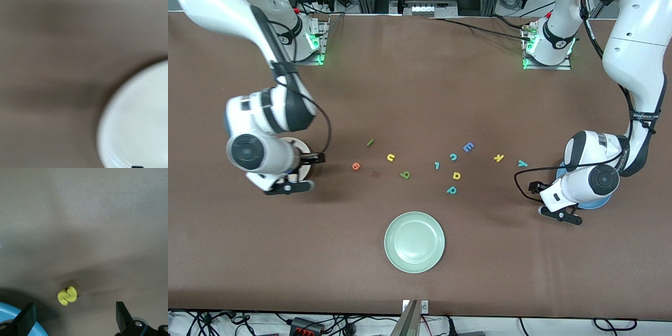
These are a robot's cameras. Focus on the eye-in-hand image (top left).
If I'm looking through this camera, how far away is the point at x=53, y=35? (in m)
Maybe 0.256m.
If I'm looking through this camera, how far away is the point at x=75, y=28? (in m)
Maybe 0.255m.
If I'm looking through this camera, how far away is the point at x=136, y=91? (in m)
Maybe 0.279m.
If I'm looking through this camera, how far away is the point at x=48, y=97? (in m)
Maybe 0.285m.
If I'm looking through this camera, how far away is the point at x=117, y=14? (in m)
Maybe 0.252m.
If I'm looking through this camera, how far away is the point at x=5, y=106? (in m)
Maybe 0.287m.
